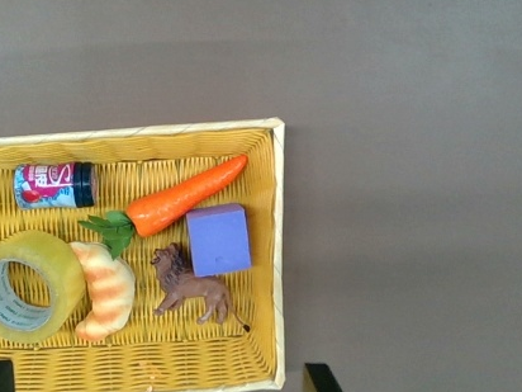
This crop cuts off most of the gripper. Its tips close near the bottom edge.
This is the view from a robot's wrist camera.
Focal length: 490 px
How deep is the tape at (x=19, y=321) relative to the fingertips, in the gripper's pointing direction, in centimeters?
35.2 cm
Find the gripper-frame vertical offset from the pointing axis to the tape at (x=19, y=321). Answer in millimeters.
down: 117 mm
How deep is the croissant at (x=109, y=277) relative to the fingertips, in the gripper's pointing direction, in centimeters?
36.1 cm
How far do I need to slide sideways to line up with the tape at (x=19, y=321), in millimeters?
left: 175 mm
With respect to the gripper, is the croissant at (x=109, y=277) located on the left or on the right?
left
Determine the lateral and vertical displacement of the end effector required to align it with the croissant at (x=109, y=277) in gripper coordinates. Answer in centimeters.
left: 7.9 cm / down: 7.0 cm
